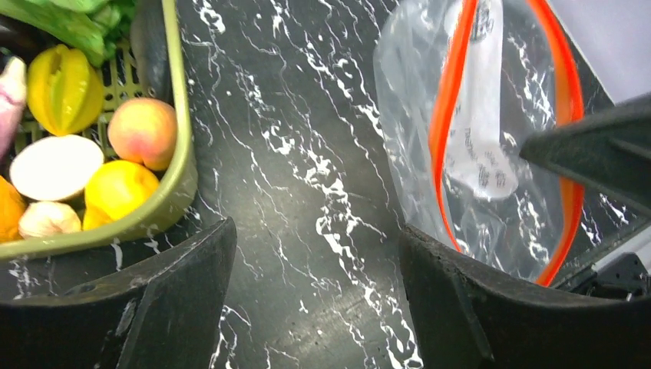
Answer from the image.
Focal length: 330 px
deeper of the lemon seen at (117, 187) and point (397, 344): Point (397, 344)
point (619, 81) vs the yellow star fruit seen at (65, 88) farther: Point (619, 81)
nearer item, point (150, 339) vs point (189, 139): Point (150, 339)
